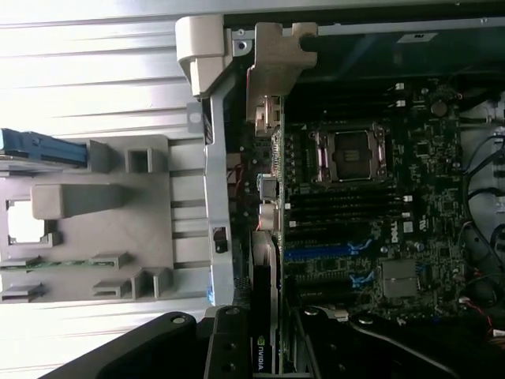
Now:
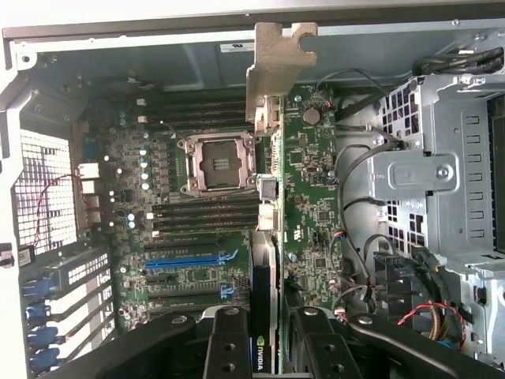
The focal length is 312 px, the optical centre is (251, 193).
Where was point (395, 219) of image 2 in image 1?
out of view
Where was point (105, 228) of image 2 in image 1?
[238, 218]
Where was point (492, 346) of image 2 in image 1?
out of view
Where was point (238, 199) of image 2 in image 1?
[367, 189]
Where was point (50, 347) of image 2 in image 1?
hidden
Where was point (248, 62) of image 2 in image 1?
[407, 54]
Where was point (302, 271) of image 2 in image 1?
[427, 260]
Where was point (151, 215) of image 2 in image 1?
[288, 206]
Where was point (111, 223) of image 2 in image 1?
[245, 213]
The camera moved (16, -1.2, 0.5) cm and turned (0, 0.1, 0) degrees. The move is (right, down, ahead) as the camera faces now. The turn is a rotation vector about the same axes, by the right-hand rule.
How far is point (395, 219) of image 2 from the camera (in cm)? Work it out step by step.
In image 1: out of view, so can't triangulate
Depth by eye ~ 37.6 cm
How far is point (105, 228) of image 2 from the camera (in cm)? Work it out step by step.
In image 1: (238, 218)
Lens distortion: small
With the camera's turn undone = (238, 218) rotated by (0, -0.1, 0) degrees = (237, 218)
Disparity in x = 237 - 105 = 132 px
Pixels from centre = 237 - 251 = -14 px
Depth = (focal length * move right - pixels from centre * move ahead) / disparity = (312 * 16 - (-14) * 0.5) / 132 = (4992 - (-7)) / 132 = 4999 / 132 = 37.9 cm
